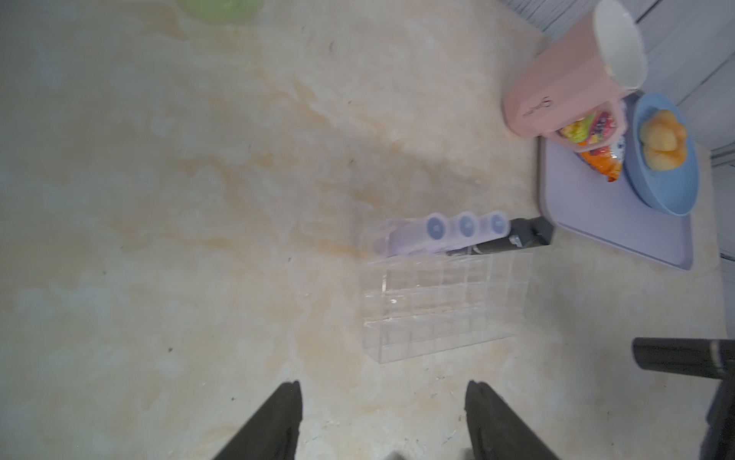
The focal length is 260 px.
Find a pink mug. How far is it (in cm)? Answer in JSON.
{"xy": [588, 71], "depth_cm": 23.2}
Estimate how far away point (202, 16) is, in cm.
20.2
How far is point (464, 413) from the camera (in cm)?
25.4
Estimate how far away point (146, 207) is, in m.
0.177
